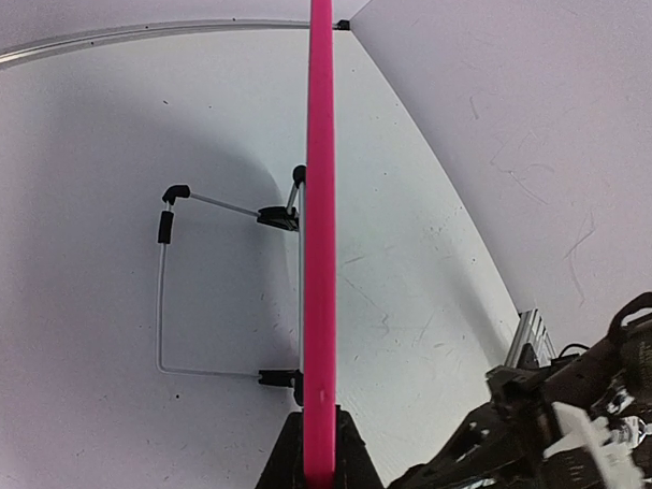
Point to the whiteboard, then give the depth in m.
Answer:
[380, 201], 0.515 m

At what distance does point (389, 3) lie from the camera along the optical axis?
0.615m

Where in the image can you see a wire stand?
(160,308)

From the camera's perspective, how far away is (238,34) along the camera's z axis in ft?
1.469

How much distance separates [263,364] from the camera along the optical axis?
12.72 inches

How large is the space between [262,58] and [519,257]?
612mm

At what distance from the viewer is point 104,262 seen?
0.260 m

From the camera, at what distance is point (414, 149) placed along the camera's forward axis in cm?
63.3

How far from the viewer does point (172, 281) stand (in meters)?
0.295

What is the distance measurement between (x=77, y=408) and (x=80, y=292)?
0.296 feet

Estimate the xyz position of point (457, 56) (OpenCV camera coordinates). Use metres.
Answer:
(0.246, -0.350, 0.593)

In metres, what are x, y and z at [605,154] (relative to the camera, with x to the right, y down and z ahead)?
(0.497, -0.157, 0.506)

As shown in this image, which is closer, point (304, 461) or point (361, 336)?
point (304, 461)

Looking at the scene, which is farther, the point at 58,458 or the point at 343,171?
the point at 343,171

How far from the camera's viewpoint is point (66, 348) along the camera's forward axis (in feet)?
0.720

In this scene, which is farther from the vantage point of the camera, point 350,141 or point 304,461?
point 350,141

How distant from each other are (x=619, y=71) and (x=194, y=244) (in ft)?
2.254

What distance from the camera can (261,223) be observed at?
1.217 feet

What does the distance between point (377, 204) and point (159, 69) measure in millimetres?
335
